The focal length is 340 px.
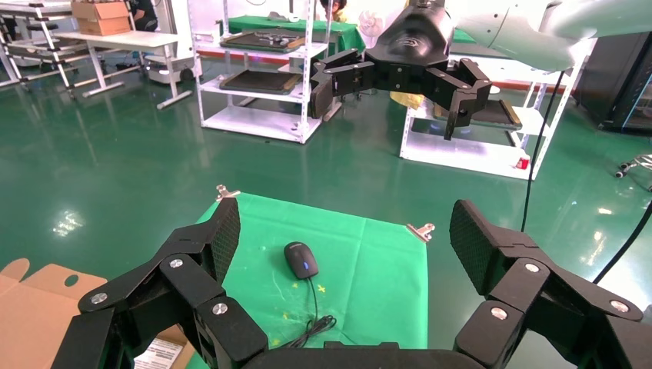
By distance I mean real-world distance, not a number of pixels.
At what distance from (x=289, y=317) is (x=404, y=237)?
1.202 ft

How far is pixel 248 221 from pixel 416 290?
446mm

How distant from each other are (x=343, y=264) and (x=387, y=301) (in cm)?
13.2

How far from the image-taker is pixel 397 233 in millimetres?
869

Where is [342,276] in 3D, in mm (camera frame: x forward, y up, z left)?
(743, -195, -35)

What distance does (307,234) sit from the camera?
2.773ft

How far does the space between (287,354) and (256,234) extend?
2.581ft

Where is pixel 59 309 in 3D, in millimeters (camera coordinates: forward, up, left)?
(613, -224, 494)

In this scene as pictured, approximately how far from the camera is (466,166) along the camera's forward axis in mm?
2351

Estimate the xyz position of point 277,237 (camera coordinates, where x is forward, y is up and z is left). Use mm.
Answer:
(832, -123, 121)

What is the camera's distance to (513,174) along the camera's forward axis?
232.5 centimetres

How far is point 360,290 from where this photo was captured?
712 millimetres

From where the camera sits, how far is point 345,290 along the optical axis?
0.709 m

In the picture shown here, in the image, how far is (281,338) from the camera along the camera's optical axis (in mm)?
606

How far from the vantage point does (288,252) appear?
751mm

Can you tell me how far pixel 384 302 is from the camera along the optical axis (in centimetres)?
69.1

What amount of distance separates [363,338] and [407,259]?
0.794 ft
